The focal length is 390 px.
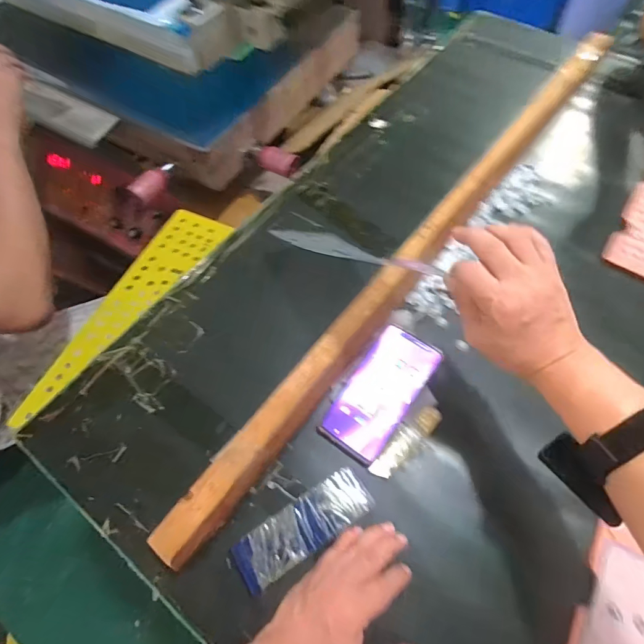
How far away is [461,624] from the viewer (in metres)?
0.378

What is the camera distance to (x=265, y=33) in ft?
1.762

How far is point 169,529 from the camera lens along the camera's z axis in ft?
1.226

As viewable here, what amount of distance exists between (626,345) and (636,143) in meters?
0.350

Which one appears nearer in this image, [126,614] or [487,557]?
[487,557]

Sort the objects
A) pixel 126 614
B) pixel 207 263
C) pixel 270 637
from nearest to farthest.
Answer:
pixel 270 637
pixel 207 263
pixel 126 614

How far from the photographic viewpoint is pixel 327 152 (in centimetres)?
67.8

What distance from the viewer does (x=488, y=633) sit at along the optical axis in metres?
0.371

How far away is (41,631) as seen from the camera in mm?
1128

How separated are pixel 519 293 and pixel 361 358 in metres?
0.222

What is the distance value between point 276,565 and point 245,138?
2.089ft

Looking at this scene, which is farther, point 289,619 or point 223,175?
point 223,175

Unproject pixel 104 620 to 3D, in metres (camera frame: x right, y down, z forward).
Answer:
(-0.680, 0.934, 1.223)

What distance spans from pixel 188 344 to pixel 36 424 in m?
0.197

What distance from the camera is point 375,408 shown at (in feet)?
1.468

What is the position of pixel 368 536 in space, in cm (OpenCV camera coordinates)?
(4.6, 21.2, 38.7)

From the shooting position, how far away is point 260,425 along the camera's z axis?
417 mm

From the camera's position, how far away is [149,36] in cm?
53.5

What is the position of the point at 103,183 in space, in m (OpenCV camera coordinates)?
(-0.495, -0.314, 0.888)

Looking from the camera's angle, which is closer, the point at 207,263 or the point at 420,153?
the point at 207,263

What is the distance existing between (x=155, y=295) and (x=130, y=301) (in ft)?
0.115

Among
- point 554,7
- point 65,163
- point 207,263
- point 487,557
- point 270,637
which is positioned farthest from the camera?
point 554,7

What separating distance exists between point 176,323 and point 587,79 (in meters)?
0.851
